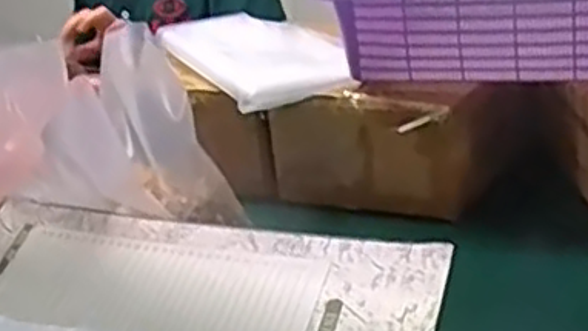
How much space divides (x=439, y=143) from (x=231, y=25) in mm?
379

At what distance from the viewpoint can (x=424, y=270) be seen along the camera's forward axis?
0.597 meters

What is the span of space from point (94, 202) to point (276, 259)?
0.530 ft

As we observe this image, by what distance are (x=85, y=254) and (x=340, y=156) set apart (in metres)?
0.330

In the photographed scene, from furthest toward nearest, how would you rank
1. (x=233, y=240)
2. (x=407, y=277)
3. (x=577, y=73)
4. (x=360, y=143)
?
(x=360, y=143), (x=577, y=73), (x=233, y=240), (x=407, y=277)

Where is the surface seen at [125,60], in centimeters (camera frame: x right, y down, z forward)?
(-15.0, -9.3, 81.5)

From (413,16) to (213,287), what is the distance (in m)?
0.349

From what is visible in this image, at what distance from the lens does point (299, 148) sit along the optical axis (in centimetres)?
94.6

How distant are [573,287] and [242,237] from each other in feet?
1.054

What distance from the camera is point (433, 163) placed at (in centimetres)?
86.9

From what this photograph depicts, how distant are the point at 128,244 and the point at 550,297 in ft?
1.185

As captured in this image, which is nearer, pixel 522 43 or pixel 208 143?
pixel 522 43

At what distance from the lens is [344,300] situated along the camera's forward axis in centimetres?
59.0

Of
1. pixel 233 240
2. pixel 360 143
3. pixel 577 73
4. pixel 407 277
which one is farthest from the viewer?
pixel 360 143

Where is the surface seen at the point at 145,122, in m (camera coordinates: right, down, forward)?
(-0.128, -0.037, 0.794)

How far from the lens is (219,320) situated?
1.957ft

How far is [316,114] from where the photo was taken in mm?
920

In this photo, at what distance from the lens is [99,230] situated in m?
0.692

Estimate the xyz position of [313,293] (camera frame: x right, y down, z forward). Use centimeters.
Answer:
(1.2, 8.2, 60.0)

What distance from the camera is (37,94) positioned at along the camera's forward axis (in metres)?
0.874

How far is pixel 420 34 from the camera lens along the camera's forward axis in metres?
0.849

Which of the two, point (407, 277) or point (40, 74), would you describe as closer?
point (407, 277)

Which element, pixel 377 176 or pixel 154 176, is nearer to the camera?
pixel 154 176
